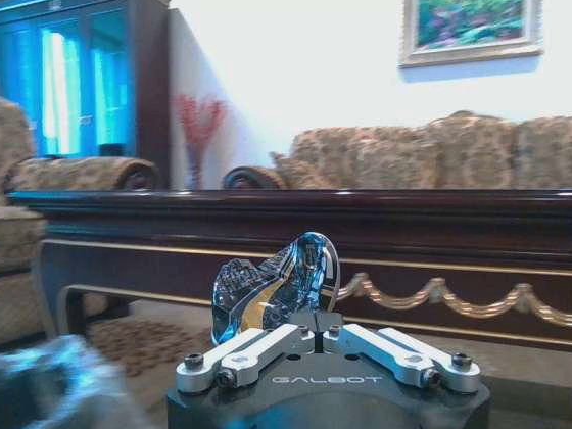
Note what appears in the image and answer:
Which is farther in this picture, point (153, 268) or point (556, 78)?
point (556, 78)

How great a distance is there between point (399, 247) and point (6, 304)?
4.106ft

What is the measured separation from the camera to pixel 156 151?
3158mm

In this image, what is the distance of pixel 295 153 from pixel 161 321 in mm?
1357

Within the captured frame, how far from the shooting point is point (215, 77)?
10.272 ft

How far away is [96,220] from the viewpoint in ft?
2.63

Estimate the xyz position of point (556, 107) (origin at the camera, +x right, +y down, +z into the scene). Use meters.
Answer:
(1.559, -0.617, 2.283)

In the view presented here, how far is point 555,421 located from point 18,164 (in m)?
2.20

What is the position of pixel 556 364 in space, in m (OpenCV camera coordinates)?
(0.848, 0.470, 1.216)

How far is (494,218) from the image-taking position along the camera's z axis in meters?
0.52

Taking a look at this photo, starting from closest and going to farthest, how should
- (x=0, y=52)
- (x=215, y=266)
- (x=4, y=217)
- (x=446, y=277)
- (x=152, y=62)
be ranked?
1. (x=446, y=277)
2. (x=215, y=266)
3. (x=4, y=217)
4. (x=152, y=62)
5. (x=0, y=52)

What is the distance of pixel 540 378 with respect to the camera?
3.663ft

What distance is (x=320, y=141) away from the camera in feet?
8.25

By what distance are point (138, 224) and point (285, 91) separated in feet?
7.72

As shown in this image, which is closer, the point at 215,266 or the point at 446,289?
the point at 446,289

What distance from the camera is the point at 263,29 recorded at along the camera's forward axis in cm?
297.3

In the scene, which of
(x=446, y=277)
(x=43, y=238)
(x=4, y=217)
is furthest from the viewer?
(x=4, y=217)

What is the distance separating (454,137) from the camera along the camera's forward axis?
87.72 inches

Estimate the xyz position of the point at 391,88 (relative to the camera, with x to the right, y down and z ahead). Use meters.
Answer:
(0.693, -0.829, 2.636)

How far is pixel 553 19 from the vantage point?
2.28 metres

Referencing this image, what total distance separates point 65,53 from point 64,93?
12.14 inches

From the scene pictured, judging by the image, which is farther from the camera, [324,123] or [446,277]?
[324,123]

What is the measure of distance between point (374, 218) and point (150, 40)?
304.1cm
